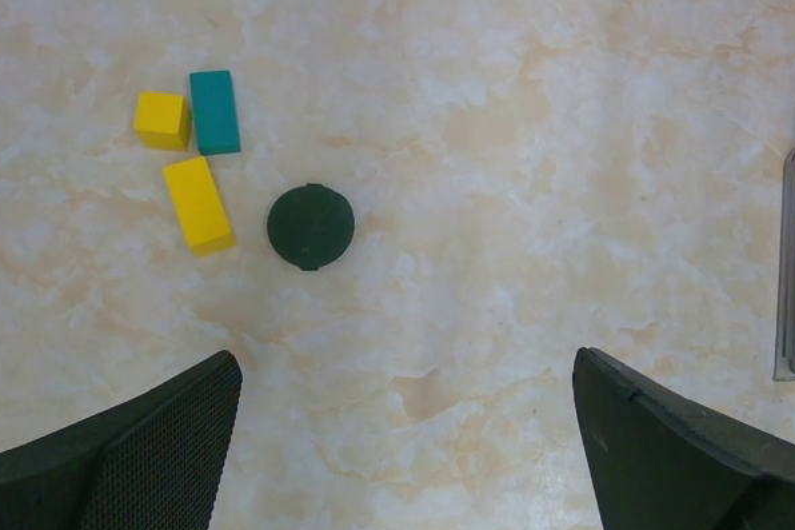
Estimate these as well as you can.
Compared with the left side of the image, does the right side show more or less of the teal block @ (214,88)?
less

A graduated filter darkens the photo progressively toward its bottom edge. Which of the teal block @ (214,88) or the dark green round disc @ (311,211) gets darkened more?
the dark green round disc

